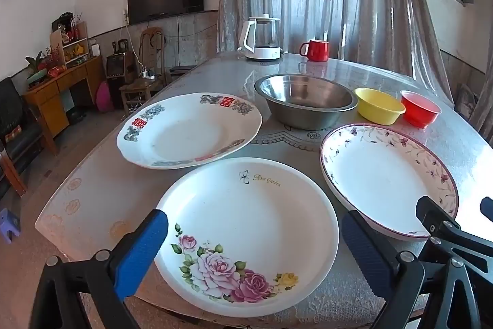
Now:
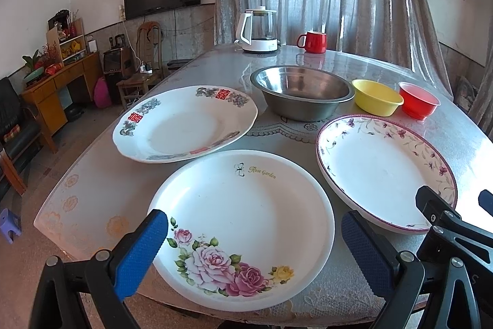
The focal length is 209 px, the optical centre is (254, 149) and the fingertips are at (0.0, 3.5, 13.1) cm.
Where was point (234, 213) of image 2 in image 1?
[238, 220]
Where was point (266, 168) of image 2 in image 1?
[271, 176]
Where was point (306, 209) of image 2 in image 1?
[311, 217]
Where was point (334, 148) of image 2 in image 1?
[337, 157]
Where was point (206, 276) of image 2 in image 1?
[211, 282]
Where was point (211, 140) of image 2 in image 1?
[216, 147]
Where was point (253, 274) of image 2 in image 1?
[258, 281]
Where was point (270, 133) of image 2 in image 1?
[274, 141]
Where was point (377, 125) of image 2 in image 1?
[380, 134]
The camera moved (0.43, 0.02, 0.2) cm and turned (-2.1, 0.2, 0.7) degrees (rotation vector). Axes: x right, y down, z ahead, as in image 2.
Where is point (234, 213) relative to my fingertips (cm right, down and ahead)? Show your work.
Same point in image 1: (238, 220)
Lens distortion: small
Without the rotation = (238, 220) rotated by (2.1, -0.2, -0.7) degrees = (238, 212)
Disparity in x = 238 − 234 = 4 px, too small to triangulate
Depth by eye ≈ 18.1 cm
Right of the camera ≈ -1.8 cm
Down from the camera ≈ 5.8 cm
Offset = (right, down, depth) − fingertips = (-1.8, 5.8, 18.1) − (0.0, 3.5, 13.1) = (-1.8, 2.3, 5.0) cm
Would the fingertips close on that exact spot? no
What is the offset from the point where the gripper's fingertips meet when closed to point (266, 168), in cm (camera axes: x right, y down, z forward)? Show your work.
Same point in image 1: (271, 176)
Lens distortion: small
Without the rotation = (271, 176) rotated by (2.1, -0.2, -0.7) degrees = (270, 168)
Disparity in x = 270 − 266 = 4 px, too small to triangulate
Depth by eye ≈ 20.8 cm
Right of the camera = (x − centre x) × depth ÷ focal length = (266 − 254) × 20.8 ÷ 209 = 1.2 cm
Down from the camera = (y − centre y) × depth ÷ focal length = (168 − 149) × 20.8 ÷ 209 = 1.9 cm
Offset = (right, down, depth) − fingertips = (1.2, 1.9, 20.8) − (0.0, 3.5, 13.1) = (1.2, -1.6, 7.7) cm
Would the fingertips close on that exact spot? no
